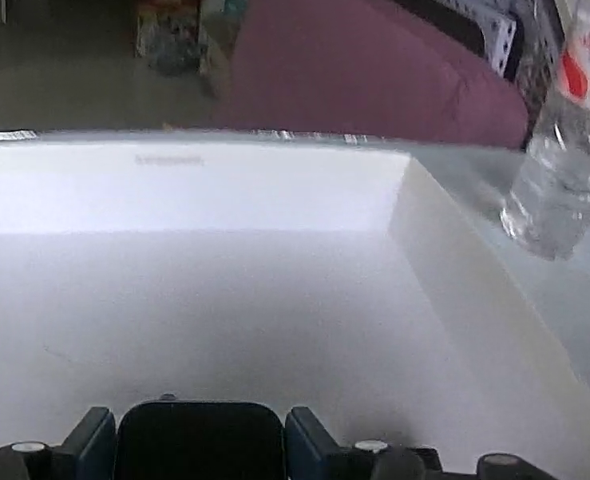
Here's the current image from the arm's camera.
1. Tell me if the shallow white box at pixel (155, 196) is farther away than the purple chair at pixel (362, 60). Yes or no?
no
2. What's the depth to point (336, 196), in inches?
13.1 inches
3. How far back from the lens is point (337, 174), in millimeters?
326 millimeters
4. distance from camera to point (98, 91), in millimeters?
2266 millimeters
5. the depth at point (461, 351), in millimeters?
282 millimeters
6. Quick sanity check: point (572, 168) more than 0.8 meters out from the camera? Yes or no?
no
